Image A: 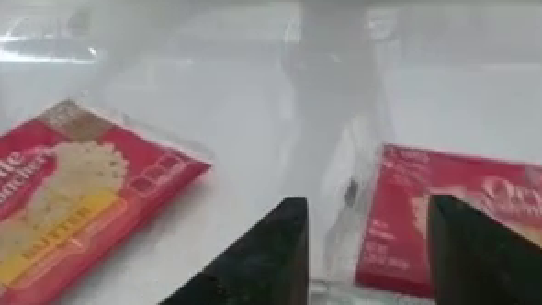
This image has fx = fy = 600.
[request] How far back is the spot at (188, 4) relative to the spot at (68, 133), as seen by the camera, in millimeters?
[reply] 180mm
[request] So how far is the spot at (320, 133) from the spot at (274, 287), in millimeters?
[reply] 278mm
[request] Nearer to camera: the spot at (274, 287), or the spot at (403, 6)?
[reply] The spot at (274, 287)
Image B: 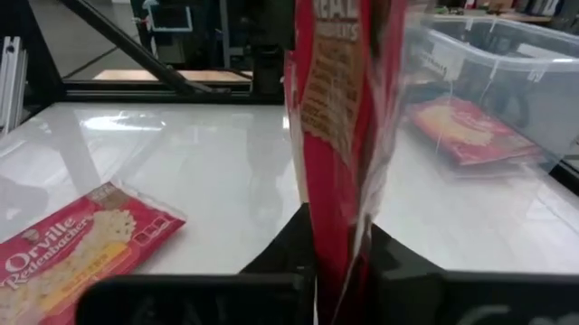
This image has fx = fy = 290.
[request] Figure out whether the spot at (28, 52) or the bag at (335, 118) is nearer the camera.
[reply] The bag at (335, 118)
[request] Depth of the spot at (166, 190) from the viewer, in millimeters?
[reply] 315mm
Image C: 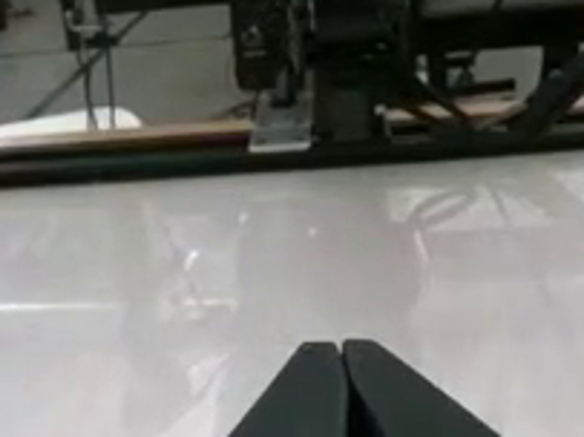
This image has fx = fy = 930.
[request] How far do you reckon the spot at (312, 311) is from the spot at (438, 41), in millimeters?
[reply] 617mm
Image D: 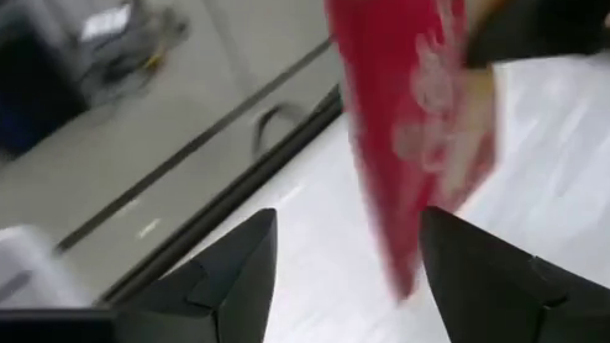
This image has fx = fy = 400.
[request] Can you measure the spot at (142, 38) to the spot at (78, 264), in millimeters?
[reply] 1764mm
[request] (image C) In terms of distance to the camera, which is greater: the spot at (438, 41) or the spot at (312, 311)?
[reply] The spot at (438, 41)
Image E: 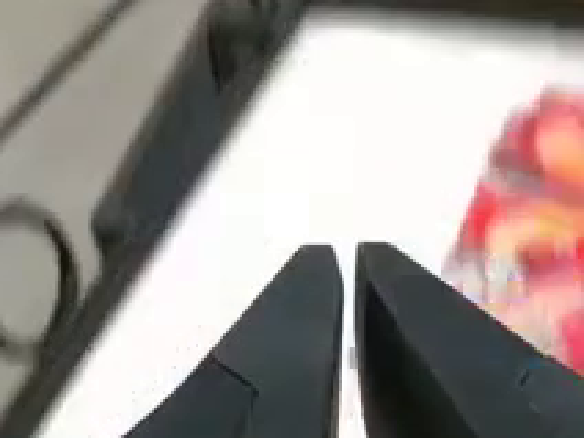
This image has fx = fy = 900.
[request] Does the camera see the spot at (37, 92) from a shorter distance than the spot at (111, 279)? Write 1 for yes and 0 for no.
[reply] 0
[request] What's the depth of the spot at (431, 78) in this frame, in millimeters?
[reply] 816mm
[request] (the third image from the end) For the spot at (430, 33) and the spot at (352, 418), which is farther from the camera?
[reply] The spot at (430, 33)
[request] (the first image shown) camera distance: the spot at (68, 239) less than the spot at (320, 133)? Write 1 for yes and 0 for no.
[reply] 1
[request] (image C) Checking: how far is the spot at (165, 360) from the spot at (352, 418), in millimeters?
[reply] 408mm
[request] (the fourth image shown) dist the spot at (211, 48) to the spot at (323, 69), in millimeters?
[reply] 872mm
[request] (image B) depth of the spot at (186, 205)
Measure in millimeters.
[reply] 297mm
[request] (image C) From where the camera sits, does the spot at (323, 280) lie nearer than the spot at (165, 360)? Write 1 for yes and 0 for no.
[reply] 0
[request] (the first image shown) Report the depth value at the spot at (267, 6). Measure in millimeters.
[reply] 495mm
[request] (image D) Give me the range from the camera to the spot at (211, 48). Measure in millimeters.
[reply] 2644mm
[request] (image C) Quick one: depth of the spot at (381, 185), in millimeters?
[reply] 707mm
